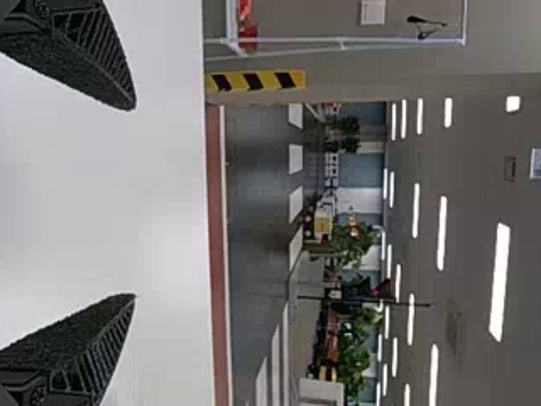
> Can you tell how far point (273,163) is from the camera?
Somewhere near 5.298 meters.
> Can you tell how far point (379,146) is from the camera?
Somewhere near 11.627 meters.
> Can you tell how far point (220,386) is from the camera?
Somewhere near 3.208 meters.
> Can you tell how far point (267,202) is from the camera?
Somewhere near 5.083 meters.
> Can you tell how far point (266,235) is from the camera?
Somewhere near 4.954 meters.
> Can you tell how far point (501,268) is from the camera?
Somewhere near 3.773 meters.
